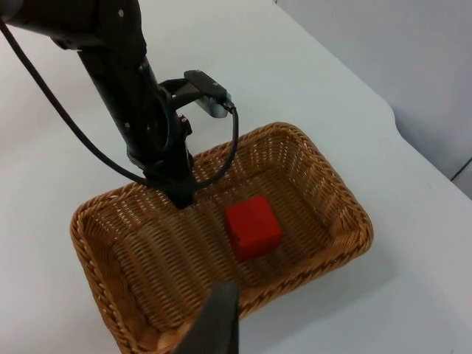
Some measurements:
Looking at a transparency of this image from the side where it reads correctly, is the basket at x=153, y=257 to the right or left? left
To get the basket at x=153, y=257 more centred, should the arm rotate the camera a bit left? yes
